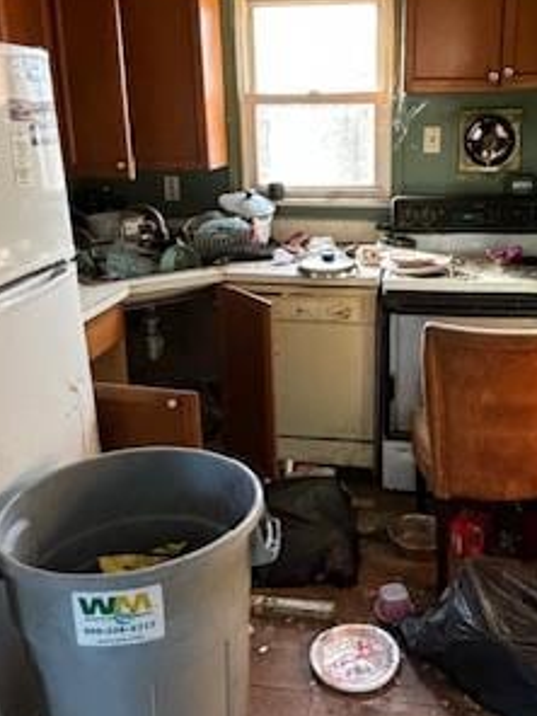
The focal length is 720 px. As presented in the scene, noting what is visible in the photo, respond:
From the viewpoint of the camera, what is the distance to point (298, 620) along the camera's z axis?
224cm

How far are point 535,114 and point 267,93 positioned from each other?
124 cm

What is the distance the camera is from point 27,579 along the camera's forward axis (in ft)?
4.50

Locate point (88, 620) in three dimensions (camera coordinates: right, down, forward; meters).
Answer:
(-0.32, 0.47, 1.37)

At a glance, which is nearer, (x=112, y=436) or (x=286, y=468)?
(x=112, y=436)

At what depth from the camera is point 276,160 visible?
11.3 ft

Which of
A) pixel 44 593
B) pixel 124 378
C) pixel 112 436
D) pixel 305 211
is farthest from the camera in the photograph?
pixel 305 211

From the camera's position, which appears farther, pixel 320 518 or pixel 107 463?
pixel 320 518

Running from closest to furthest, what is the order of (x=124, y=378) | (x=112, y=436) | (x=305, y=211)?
(x=112, y=436)
(x=124, y=378)
(x=305, y=211)

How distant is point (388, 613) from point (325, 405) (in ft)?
3.28

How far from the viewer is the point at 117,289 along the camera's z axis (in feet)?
8.73

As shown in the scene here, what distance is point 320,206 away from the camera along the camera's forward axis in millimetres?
3401

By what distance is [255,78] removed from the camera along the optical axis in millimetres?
3340

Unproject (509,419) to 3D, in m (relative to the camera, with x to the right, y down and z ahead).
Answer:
(0.69, 0.17, 2.00)

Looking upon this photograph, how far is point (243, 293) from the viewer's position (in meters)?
2.61

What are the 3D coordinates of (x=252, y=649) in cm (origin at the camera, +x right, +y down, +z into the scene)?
(-4, 83, 213)

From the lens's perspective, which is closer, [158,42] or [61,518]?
[61,518]

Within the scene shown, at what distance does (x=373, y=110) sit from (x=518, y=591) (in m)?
2.23

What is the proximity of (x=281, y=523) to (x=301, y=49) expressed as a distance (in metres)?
2.15

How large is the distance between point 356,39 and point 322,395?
5.38 feet

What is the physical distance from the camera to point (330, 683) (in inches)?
77.3

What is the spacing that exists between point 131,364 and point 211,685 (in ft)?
7.01

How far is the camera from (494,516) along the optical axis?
7.43ft
